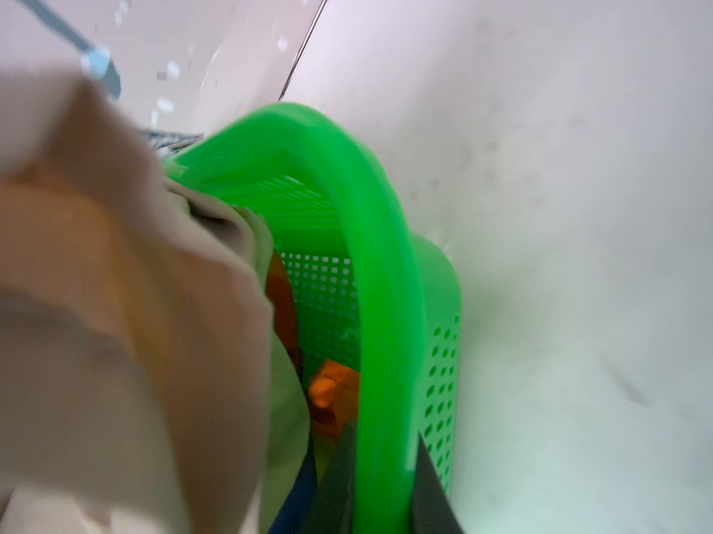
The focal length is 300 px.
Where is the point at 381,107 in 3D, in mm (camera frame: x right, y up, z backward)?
(20, 114, -226)

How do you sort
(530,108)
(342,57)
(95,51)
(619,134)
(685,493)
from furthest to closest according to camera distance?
(95,51), (342,57), (530,108), (619,134), (685,493)

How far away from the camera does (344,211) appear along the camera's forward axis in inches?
2.87

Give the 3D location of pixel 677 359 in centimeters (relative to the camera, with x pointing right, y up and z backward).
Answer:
(12.2, -3.3, -10.5)

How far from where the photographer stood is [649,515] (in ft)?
0.350

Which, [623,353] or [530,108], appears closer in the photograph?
[623,353]

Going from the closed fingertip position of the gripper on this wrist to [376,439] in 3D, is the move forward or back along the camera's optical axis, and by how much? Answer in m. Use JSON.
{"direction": "back", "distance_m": 0.029}

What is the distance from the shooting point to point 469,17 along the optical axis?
179 mm

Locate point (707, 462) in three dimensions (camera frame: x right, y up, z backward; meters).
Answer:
(0.125, -0.065, -0.097)

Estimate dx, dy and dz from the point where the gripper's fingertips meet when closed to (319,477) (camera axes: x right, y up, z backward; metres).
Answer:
(-0.027, -0.062, -0.078)

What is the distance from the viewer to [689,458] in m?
0.100

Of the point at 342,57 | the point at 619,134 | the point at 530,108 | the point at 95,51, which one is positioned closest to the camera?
the point at 619,134

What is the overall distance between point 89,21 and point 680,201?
17.70 inches

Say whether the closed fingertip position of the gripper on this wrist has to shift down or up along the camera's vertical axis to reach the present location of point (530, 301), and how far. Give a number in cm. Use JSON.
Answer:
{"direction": "up", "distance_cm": 3.3}

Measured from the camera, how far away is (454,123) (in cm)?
17.9

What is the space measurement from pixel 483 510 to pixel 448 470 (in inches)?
0.97

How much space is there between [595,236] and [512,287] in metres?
0.041

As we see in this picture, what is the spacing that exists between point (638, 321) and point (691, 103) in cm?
8.2

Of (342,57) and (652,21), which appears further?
(342,57)

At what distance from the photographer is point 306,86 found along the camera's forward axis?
12.27 inches

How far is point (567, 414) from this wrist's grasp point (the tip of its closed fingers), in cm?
9.5

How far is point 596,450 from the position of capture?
120 millimetres

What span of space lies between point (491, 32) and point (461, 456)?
22.6 centimetres

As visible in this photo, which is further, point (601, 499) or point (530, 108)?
point (530, 108)

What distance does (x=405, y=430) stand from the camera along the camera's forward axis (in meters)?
0.065

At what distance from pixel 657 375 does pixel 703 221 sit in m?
0.057

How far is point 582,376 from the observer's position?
12.5 centimetres
